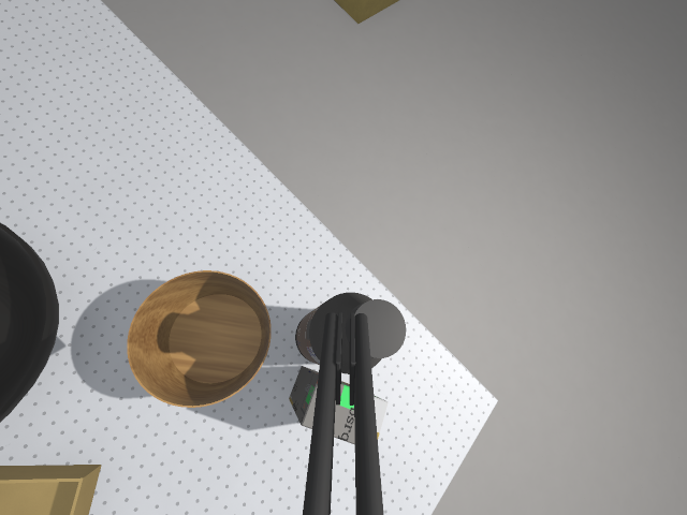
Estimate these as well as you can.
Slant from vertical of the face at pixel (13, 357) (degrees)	79
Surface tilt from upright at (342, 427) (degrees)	90
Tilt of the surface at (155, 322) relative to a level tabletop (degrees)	84
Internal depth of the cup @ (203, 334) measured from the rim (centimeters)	7
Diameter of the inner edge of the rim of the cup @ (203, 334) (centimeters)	10
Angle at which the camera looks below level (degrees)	69
